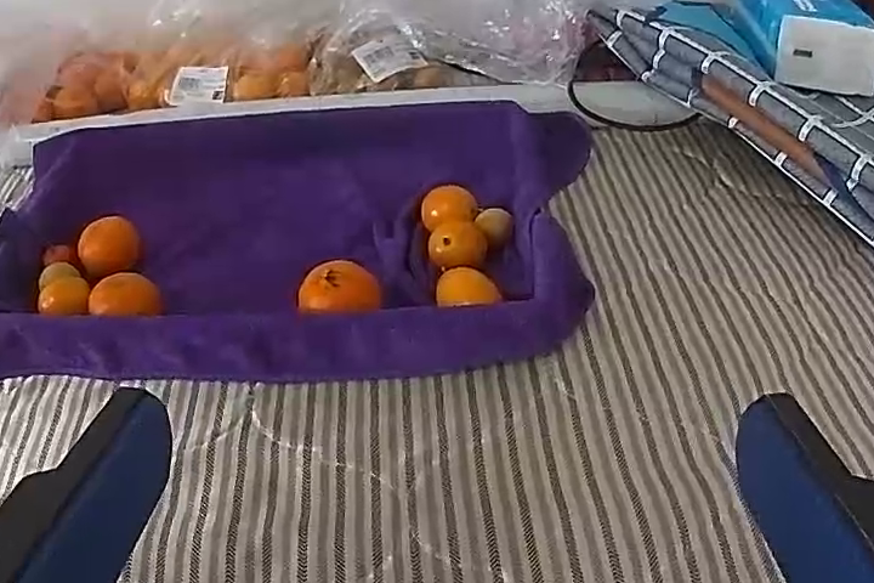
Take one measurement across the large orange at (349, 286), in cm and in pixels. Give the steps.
Actual size ≈ 4.0 cm
Edge pixels: (301, 286), (379, 286)
Apparent size = 379 − 301 = 78 px
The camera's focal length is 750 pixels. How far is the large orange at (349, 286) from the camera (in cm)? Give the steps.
Distance = focal length × actual size / apparent size = 750 × 4.0 / 78 = 38.5 cm
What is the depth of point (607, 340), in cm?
38.1
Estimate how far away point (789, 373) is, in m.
0.35
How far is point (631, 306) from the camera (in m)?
0.40
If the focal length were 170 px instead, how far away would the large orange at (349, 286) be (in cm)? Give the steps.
Distance = focal length × actual size / apparent size = 170 × 4.0 / 78 = 8.7 cm
